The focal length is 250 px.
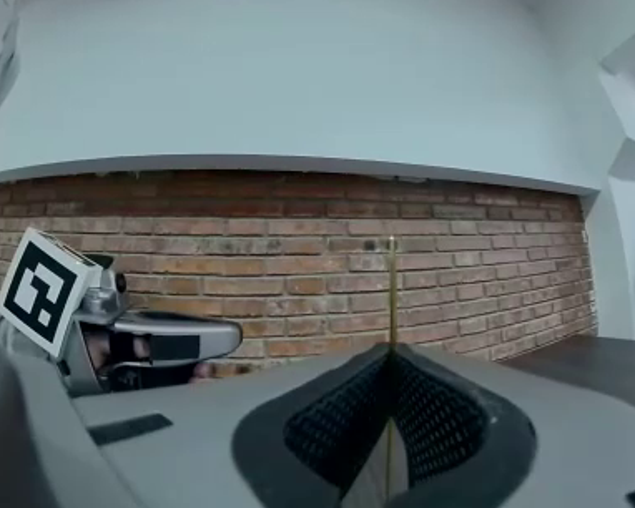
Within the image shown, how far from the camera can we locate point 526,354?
0.684 m

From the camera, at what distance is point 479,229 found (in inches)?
30.02

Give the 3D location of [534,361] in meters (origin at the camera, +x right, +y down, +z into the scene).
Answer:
(0.682, 0.396, 0.609)

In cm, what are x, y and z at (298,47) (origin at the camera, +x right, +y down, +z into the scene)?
(-11.0, -67.8, 70.1)

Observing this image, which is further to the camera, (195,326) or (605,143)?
(605,143)

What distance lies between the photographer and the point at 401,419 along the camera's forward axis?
9.5 cm

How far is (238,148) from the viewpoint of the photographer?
25.90 inches

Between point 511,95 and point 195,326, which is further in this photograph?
point 511,95

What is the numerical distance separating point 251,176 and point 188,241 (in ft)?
0.883

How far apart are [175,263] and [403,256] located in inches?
27.07

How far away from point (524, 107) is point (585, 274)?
0.857m

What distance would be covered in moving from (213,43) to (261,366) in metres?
1.026

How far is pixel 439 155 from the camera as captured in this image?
659 millimetres

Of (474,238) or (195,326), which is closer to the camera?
(195,326)

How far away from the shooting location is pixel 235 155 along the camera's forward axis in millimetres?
665

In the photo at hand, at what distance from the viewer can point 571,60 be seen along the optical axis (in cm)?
63.6

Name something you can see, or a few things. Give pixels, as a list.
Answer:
- thin gold spoon (393, 307)

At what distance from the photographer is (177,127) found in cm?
66.8
